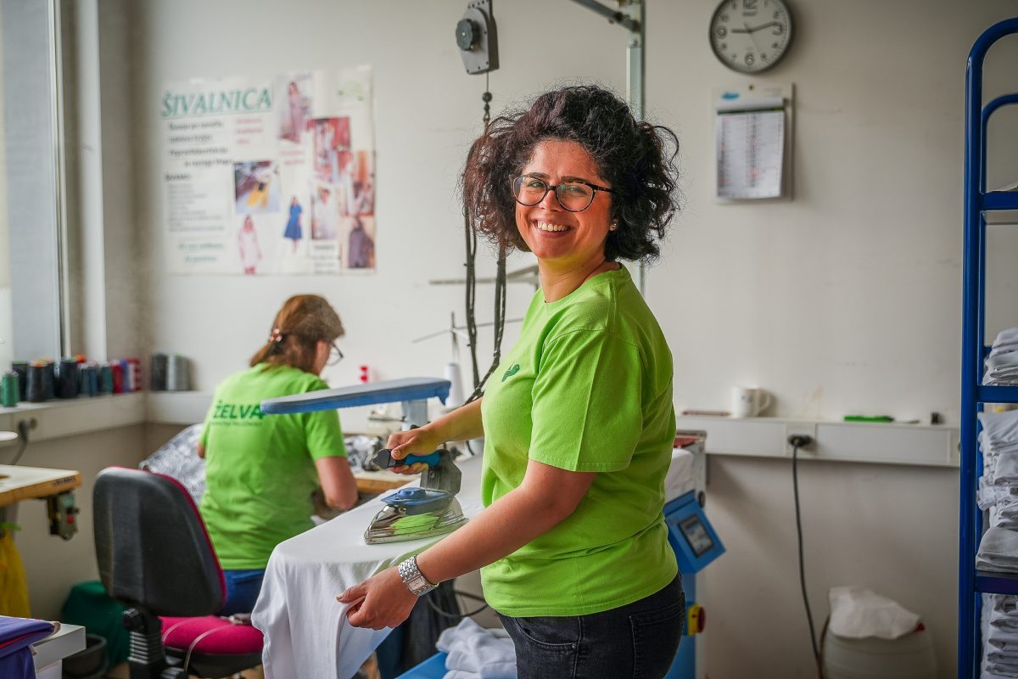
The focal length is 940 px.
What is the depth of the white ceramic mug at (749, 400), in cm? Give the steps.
Edges: (731, 402), (773, 402)
True size ≈ 12.2 cm
Size in pixels = 773 - 731 = 42 px
Distance = focal length * true size / size in pixels = 940 * 12.2 / 42 = 273.0 cm
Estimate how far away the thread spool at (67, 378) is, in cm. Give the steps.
Edges: (68, 358), (68, 398)
True size ≈ 13.9 cm
Size in pixels = 398 - 358 = 40 px
Distance = focal length * true size / size in pixels = 940 * 13.9 / 40 = 326.6 cm
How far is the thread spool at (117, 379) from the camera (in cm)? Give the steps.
Edges: (116, 361), (119, 393)
True size ≈ 12.2 cm
Size in pixels = sqrt((119 - 116)^2 + (393 - 361)^2) = 32 px
Distance = focal length * true size / size in pixels = 940 * 12.2 / 32 = 358.4 cm
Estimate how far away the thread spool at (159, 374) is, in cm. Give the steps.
Edges: (159, 352), (157, 391)
True size ≈ 14.7 cm
Size in pixels = sqrt((159 - 157)^2 + (391 - 352)^2) = 39 px
Distance = focal length * true size / size in pixels = 940 * 14.7 / 39 = 354.3 cm
